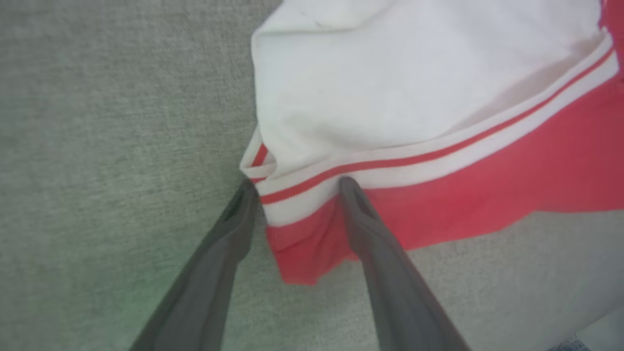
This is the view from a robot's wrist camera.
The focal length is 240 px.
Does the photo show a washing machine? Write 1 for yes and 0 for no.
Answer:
0
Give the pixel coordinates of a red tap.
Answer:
not in the image
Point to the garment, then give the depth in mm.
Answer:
x=414, y=87, 102 millimetres
